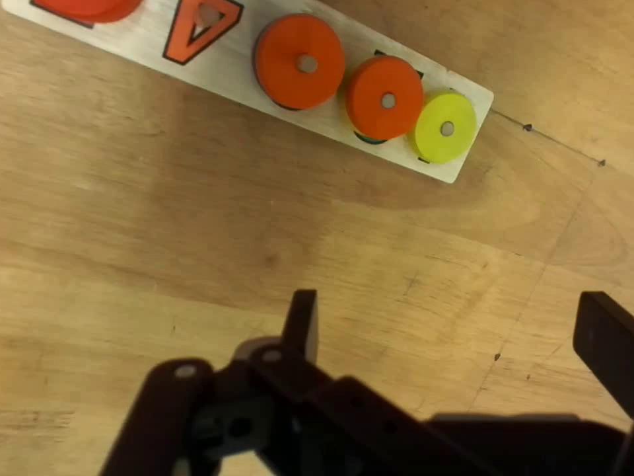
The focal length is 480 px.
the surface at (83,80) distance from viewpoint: 21.4 cm
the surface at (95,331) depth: 25.9 cm
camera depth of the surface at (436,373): 33.6 cm
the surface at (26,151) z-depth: 21.9 cm
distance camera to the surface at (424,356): 32.7 cm
